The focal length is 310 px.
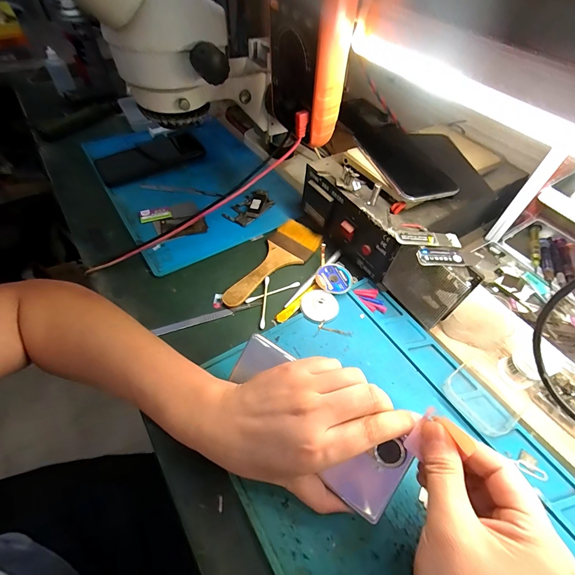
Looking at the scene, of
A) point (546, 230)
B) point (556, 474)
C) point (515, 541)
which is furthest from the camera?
point (546, 230)

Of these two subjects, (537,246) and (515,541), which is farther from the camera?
(537,246)

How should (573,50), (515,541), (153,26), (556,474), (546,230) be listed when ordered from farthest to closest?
(546,230) > (573,50) > (153,26) > (556,474) > (515,541)

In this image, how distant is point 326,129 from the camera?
0.315 meters

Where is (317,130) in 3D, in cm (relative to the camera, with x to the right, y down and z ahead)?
(3.0, -15.9, 31.1)

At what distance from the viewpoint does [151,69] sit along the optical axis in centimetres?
33.0

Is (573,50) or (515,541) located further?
(573,50)

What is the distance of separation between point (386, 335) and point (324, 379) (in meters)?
0.138

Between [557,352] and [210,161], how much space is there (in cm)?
53.8

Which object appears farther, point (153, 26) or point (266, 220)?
point (266, 220)

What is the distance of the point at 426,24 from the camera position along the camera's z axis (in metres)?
0.340

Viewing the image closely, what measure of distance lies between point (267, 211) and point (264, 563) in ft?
1.281

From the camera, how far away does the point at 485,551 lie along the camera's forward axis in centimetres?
16.1

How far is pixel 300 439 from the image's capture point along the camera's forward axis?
0.206 metres

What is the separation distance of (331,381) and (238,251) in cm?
23.8

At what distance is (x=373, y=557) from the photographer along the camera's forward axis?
0.230m

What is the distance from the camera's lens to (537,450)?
0.920 feet

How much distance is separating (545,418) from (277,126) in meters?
0.473

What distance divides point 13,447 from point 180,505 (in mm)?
1080

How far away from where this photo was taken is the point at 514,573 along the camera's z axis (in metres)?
0.154

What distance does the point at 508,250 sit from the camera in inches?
17.13

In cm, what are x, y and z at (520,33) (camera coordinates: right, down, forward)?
(28.2, -30.9, 37.3)

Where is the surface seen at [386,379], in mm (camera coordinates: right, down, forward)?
(101, 94, 314)
